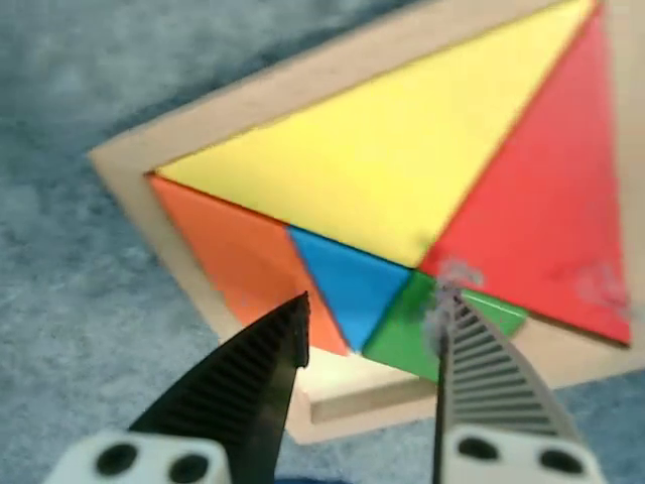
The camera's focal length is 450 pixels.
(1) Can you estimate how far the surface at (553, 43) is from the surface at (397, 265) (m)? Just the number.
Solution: 0.060
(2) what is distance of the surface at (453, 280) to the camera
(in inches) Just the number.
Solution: 4.7
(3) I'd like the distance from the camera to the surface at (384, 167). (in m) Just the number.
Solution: 0.105
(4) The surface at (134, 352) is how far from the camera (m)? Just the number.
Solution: 0.154
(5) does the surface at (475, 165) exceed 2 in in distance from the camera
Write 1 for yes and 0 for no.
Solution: 1
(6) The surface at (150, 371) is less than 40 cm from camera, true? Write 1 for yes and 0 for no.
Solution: 1
